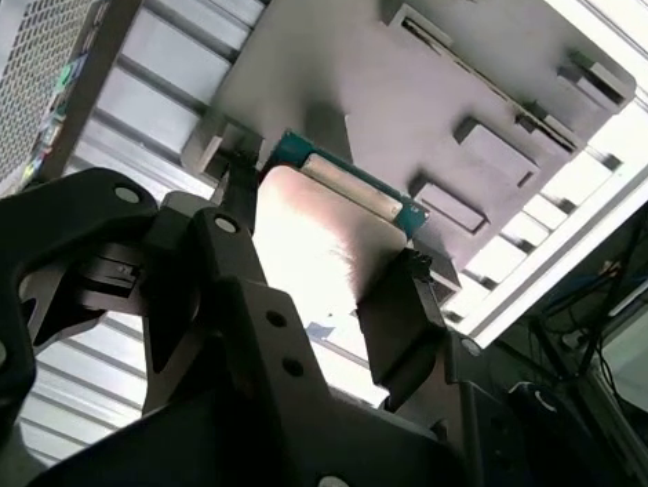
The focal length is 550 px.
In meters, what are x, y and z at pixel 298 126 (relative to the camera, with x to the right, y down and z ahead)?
(-0.017, -0.076, 0.359)

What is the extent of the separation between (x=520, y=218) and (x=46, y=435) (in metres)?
0.471

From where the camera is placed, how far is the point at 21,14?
0.614 feet

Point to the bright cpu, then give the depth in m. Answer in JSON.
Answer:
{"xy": [316, 236], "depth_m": 0.144}

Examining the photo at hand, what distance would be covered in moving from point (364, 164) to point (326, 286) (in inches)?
9.18

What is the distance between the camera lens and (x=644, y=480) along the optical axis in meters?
1.166

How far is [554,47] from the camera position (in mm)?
343

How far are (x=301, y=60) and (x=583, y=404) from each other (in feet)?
3.579

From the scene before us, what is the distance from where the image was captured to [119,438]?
0.210ft

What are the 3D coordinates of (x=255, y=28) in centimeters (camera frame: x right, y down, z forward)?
(-4.1, -12.8, 33.0)

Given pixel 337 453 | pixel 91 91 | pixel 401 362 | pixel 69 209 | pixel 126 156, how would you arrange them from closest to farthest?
pixel 337 453 → pixel 69 209 → pixel 401 362 → pixel 91 91 → pixel 126 156

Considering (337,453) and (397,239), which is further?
(397,239)

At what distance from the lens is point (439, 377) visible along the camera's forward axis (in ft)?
0.362

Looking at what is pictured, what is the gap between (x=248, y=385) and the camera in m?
0.074

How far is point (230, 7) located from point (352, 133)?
107 millimetres

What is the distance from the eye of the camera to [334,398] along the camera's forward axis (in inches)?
3.28

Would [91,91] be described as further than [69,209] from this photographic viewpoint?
Yes

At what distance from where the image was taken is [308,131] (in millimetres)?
358
